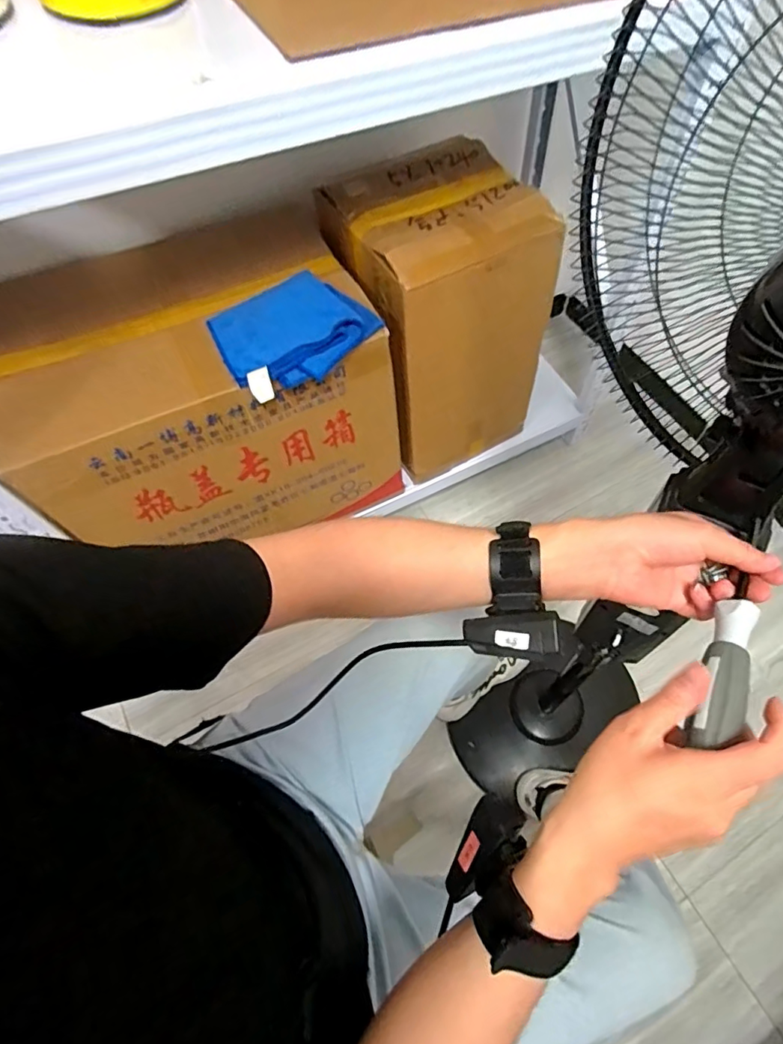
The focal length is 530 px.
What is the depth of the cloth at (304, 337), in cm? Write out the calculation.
Opposite edges: (230, 375), (367, 306)
Physical span ~ 23.0 cm
Span in pixels = sqrt((367 - 230)**2 + (375 - 306)**2) = 153 px
Depth = focal length * physical span / span in pixels = 530 * 23.0 / 153 = 79.7 cm
